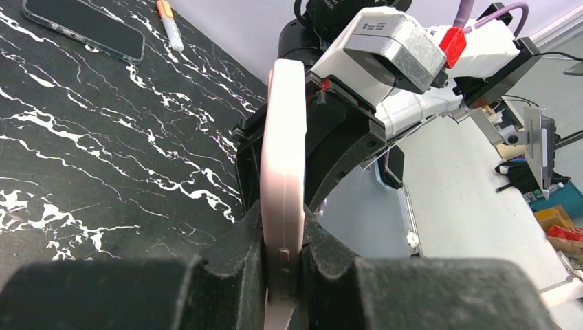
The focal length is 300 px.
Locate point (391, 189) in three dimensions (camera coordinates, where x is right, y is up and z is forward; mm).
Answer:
(334, -68, 942)

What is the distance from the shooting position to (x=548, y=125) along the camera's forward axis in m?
0.62

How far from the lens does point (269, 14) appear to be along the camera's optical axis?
0.65 meters

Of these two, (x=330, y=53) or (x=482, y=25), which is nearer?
(x=330, y=53)

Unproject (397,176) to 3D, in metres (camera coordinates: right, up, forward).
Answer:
(0.332, -0.025, 0.888)

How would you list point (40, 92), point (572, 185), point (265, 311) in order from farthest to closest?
point (572, 185) > point (40, 92) > point (265, 311)

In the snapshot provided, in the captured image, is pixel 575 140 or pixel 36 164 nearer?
pixel 36 164

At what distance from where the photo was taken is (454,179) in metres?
2.46

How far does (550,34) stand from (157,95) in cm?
78.1

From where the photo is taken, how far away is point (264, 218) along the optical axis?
84mm

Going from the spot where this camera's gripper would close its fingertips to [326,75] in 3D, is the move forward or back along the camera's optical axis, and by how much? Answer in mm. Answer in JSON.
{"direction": "forward", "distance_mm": 42}

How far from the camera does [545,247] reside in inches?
74.15

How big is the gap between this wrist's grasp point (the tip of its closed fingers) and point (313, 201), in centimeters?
7.4

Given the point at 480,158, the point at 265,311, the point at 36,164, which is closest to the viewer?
the point at 265,311

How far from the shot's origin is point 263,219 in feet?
0.28

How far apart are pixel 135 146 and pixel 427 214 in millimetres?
2503

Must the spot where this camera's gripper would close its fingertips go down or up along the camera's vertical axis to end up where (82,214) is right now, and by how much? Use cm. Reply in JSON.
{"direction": "down", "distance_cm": 3.3}

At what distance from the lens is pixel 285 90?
0.10 metres

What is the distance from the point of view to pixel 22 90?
1.113ft

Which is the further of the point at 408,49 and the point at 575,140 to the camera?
the point at 575,140

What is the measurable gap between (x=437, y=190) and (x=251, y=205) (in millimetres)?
2629

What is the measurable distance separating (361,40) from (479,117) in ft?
2.52

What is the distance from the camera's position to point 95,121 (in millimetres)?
382

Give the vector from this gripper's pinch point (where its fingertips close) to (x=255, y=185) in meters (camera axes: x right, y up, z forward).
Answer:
(-0.021, 0.004, 0.077)

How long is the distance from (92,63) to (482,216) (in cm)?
252.5

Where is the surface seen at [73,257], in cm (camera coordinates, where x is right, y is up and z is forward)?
(-21.4, -9.1, 29.7)

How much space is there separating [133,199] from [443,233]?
243.3cm
